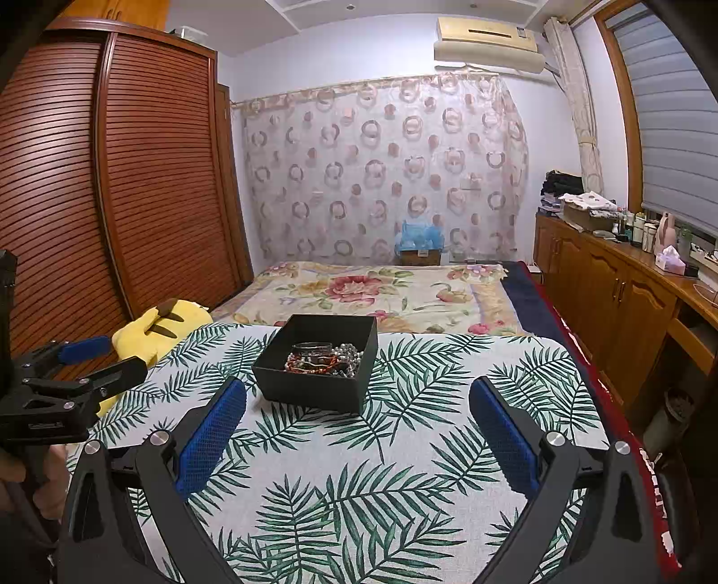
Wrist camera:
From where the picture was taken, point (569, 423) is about 9 inches away.
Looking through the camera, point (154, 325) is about 26 inches away.
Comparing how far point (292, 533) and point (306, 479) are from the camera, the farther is point (306, 479).
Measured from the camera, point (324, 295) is 51 inches away.
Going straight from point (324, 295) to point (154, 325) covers 31 inches.
